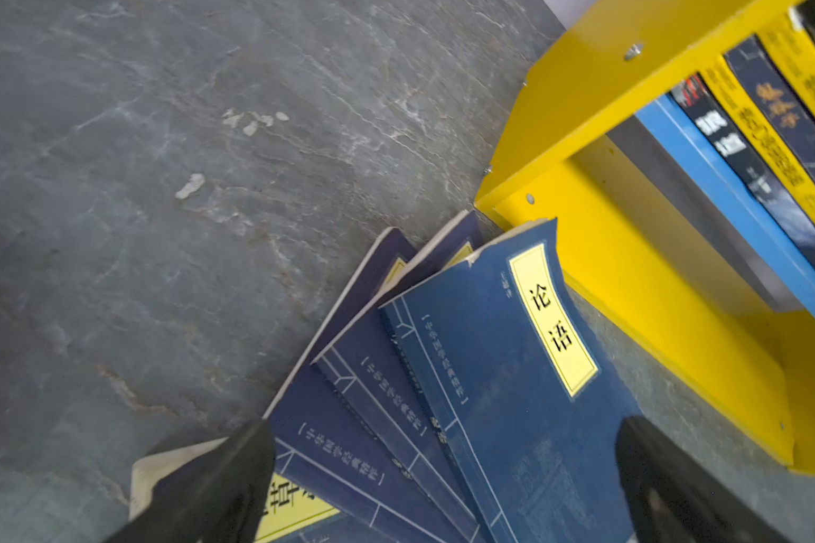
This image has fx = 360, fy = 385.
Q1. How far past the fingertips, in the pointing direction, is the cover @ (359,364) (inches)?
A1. 2.8

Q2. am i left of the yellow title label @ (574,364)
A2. yes

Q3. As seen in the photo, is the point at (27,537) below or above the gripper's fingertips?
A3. below

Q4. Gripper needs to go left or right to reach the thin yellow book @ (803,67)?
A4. right

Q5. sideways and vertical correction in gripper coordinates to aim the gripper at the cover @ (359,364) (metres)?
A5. 0.037 to the left, then 0.043 down

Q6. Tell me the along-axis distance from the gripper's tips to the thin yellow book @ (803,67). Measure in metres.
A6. 0.112

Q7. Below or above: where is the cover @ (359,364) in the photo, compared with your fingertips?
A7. above

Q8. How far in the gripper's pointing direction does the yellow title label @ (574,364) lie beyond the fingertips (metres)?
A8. 0.114

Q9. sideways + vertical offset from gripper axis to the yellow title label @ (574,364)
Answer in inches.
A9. 3.7 to the right, then 3.5 down

